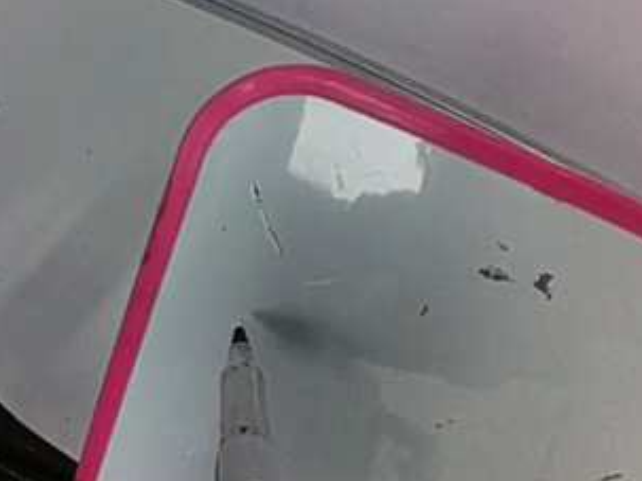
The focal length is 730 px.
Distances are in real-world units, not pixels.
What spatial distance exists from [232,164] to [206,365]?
0.047m

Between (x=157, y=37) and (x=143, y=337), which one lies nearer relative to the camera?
(x=143, y=337)

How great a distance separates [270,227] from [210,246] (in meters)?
0.014

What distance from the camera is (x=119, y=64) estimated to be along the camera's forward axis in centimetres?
51.9

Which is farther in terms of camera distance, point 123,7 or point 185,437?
point 123,7

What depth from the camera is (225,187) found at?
15.4 cm

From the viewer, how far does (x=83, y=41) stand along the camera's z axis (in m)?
0.530

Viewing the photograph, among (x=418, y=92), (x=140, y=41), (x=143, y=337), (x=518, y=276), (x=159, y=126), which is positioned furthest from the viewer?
(x=418, y=92)

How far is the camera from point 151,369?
0.168 meters

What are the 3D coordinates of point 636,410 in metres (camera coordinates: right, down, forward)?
(0.069, 0.037, 0.146)

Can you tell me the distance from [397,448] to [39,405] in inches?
10.26

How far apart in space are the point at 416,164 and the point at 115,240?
31.9 cm

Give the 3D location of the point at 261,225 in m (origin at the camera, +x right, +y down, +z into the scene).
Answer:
(-0.013, -0.003, 0.154)

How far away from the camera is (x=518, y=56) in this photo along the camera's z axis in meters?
0.530

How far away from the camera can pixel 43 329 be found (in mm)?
385

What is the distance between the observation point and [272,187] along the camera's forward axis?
0.152m

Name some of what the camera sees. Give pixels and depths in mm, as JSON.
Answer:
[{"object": "board", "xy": [602, 410], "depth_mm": 148}, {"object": "white marker", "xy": [246, 473], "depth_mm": 108}]

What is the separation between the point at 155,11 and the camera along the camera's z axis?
0.563 m
